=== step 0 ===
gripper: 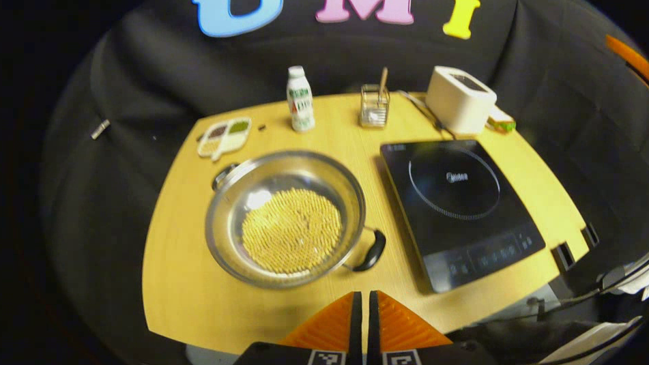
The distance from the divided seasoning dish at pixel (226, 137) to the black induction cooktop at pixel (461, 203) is 63.0 centimeters.
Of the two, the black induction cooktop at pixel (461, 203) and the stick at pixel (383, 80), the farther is the stick.
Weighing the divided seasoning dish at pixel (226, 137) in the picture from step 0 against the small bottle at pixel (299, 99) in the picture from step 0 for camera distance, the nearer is the small bottle.
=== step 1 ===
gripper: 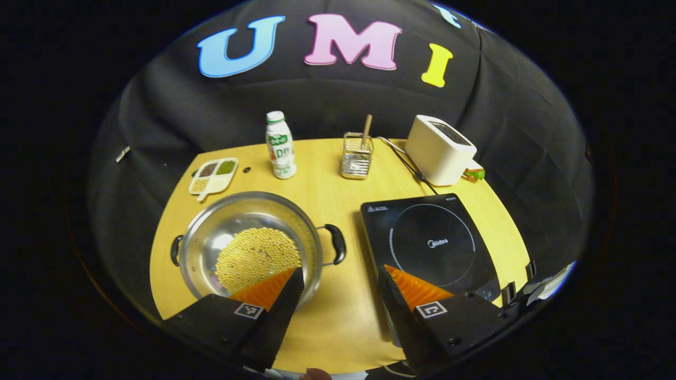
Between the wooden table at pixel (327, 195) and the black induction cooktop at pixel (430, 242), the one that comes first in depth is the black induction cooktop.
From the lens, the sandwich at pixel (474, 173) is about 42.0 centimeters away.
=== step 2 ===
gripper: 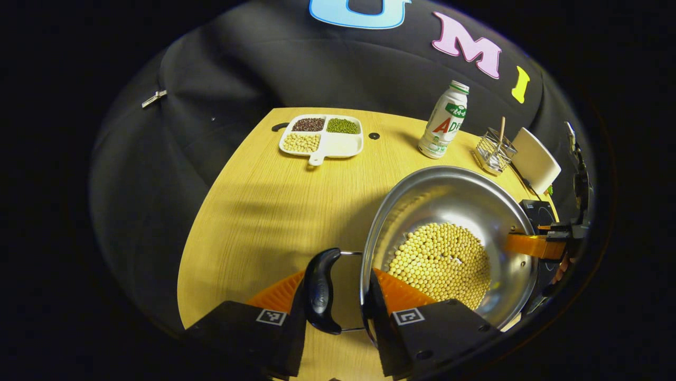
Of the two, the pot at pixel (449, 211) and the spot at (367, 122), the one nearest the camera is the pot at pixel (449, 211).
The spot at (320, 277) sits 10.3 centimeters from the camera.
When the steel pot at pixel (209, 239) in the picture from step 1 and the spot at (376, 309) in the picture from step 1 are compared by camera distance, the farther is the steel pot at pixel (209, 239) in the picture from step 1.
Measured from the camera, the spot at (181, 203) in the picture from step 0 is 46.5 centimeters away.
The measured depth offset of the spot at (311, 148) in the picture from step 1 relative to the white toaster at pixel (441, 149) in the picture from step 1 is 19.8 centimeters.
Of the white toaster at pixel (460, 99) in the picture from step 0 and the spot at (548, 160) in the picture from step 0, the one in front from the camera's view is the white toaster at pixel (460, 99) in the picture from step 0.
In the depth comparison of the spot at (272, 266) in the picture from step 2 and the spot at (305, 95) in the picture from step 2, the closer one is the spot at (272, 266) in the picture from step 2.
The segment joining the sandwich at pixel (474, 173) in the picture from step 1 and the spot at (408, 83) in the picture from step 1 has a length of 46.0 centimeters.
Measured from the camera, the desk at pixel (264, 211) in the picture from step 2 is 21.2 centimeters away.
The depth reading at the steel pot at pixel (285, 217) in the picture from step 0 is 38.4 centimeters.
